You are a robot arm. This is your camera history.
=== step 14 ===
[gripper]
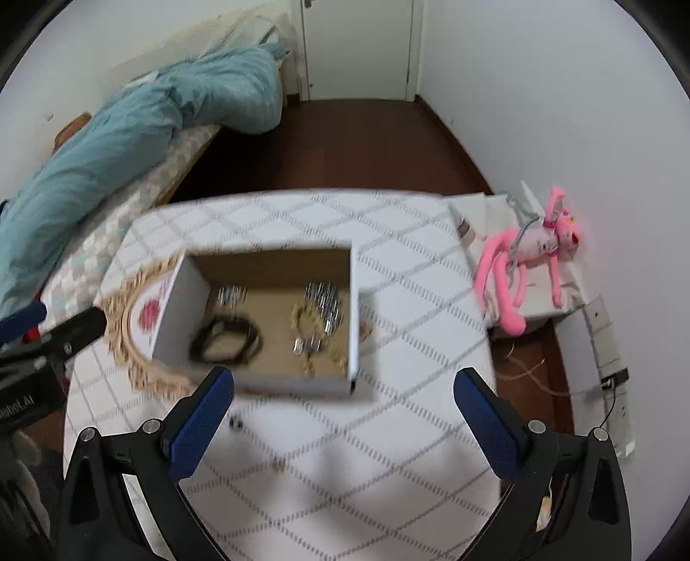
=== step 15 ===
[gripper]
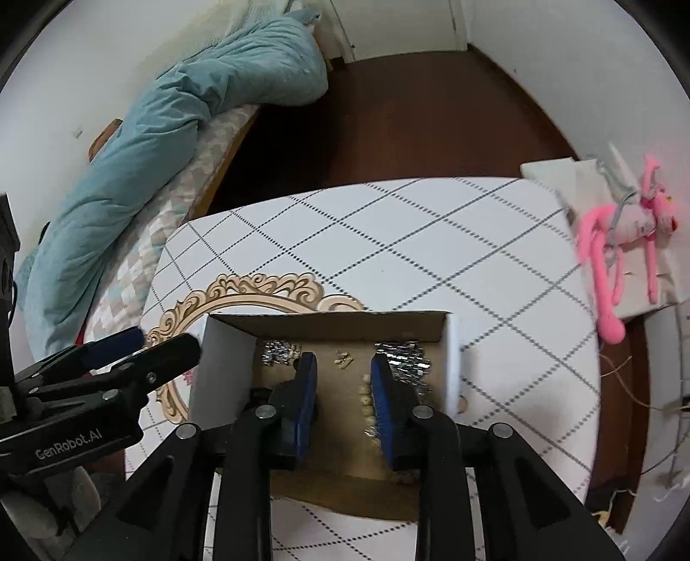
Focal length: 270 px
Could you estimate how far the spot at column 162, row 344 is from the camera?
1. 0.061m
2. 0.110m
2. 0.110m
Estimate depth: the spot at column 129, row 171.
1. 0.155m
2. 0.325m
2. 0.325m
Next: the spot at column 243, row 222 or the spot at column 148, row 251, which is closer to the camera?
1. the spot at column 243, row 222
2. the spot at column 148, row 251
1. the spot at column 243, row 222
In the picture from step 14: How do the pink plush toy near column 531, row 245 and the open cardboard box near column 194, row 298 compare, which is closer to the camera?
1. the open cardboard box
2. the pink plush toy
1. the open cardboard box
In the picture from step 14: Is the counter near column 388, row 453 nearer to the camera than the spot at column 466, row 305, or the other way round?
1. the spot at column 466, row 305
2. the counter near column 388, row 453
2. the counter near column 388, row 453
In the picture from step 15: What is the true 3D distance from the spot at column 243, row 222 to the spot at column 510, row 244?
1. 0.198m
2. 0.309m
2. 0.309m
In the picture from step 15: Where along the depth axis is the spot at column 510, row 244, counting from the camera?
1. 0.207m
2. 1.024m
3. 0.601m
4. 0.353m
1. 0.207m
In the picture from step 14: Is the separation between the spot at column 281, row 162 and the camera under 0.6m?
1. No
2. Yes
1. No
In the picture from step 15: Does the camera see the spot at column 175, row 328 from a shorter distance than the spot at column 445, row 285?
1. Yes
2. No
2. No
